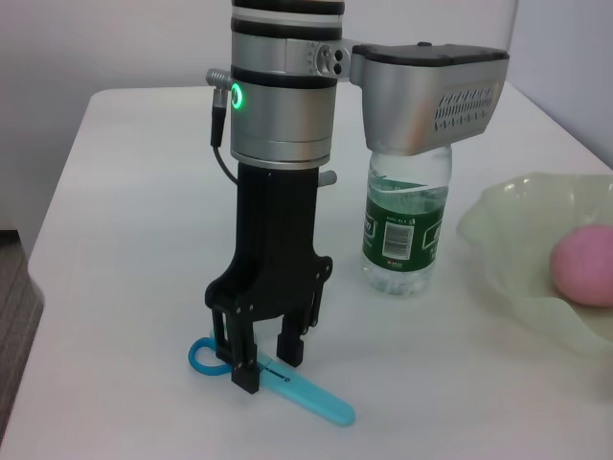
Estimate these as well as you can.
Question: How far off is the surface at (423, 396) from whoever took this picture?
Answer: 38.7 cm

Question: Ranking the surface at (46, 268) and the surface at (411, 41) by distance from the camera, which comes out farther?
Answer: the surface at (411, 41)

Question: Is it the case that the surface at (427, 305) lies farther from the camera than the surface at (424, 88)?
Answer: yes

